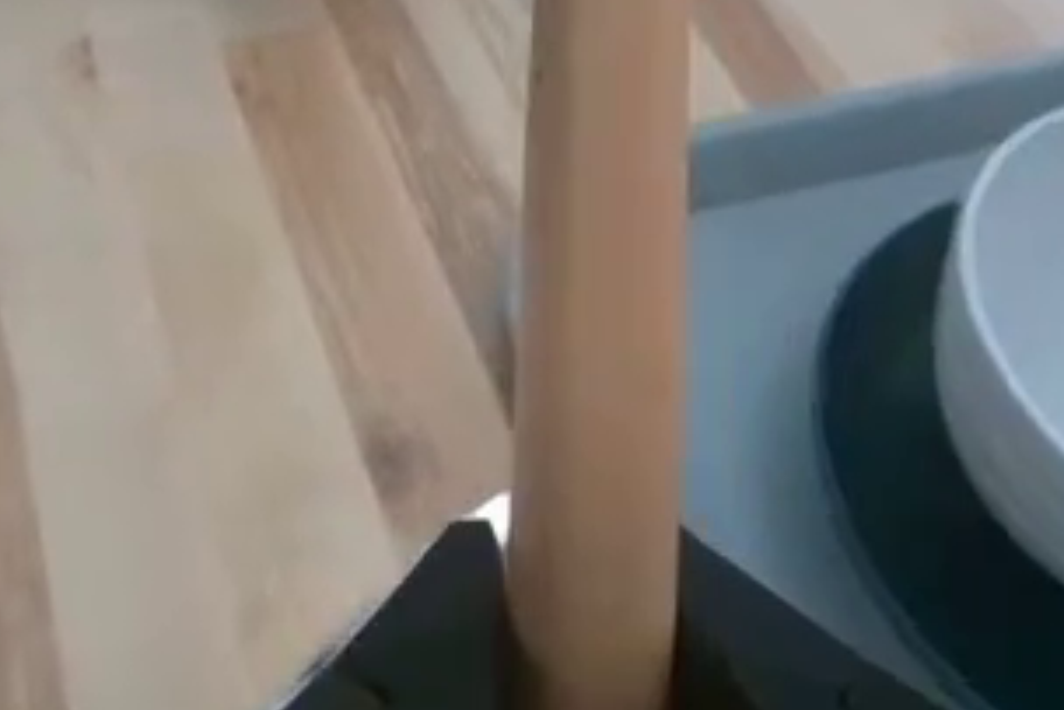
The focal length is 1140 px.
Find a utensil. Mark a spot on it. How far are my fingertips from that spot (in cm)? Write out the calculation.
Where the fingertips would meet: pixel (564, 559), depth ≈ 10.9 cm
Utensil: pixel (607, 152), depth ≈ 8.1 cm
Forward = object depth - fingertip depth = 8.1 - 10.9 = -2.8 cm
Right of the fingertips ≈ 0.0 cm
Down from the fingertips ≈ -3.4 cm
Total distance = √(forward² + right² + down²) = √((-2.8)² + 0.0² + (-3.4)²) = 4.4 cm
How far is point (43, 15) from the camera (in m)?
0.418
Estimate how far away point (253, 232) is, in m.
0.363
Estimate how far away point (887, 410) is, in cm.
30.5
